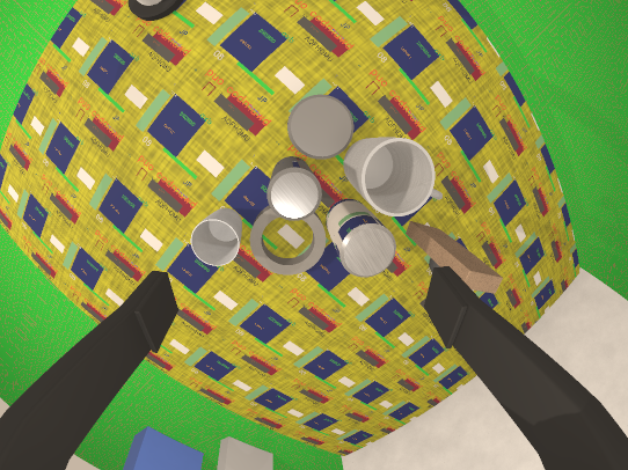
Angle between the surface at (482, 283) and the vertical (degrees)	90°
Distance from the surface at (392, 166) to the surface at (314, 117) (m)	0.138 metres
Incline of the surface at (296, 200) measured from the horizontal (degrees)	0°
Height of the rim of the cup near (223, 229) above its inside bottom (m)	0.067 metres
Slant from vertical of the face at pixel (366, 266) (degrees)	90°
